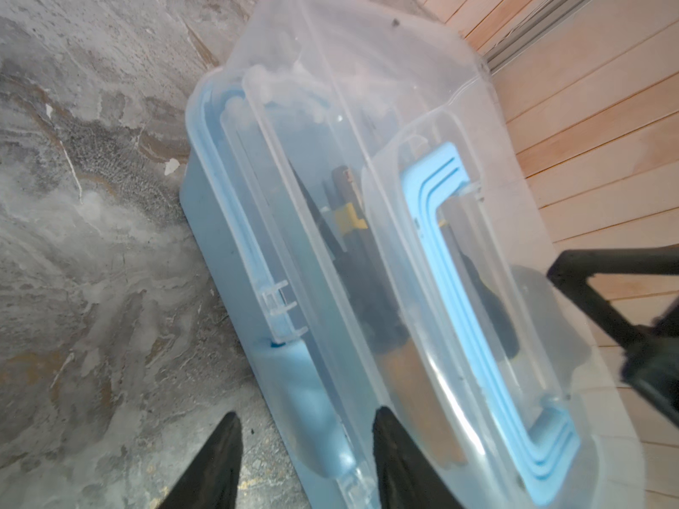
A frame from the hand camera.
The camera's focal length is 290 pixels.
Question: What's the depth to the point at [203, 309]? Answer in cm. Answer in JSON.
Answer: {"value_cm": 16.4}

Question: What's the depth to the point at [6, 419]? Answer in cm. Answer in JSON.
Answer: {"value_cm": 10.2}

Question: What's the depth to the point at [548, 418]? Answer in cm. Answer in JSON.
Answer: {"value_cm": 12.6}

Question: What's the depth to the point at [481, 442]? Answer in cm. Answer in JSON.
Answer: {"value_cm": 9.8}

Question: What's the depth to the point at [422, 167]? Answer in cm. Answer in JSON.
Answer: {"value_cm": 10.9}

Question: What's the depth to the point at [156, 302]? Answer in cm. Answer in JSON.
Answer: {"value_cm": 14.9}

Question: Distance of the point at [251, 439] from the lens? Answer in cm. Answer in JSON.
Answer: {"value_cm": 16.2}

